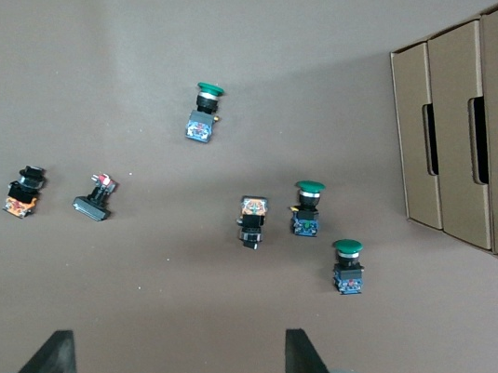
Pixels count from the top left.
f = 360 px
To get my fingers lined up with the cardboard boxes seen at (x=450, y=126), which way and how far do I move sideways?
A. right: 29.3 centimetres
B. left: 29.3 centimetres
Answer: A
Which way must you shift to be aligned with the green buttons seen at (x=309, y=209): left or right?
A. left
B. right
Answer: B
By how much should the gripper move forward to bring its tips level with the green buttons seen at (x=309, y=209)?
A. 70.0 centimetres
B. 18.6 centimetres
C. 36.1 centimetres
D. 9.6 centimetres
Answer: C
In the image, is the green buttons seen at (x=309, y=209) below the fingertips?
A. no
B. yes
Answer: A
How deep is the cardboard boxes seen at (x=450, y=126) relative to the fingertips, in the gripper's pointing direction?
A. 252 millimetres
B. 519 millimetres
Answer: A
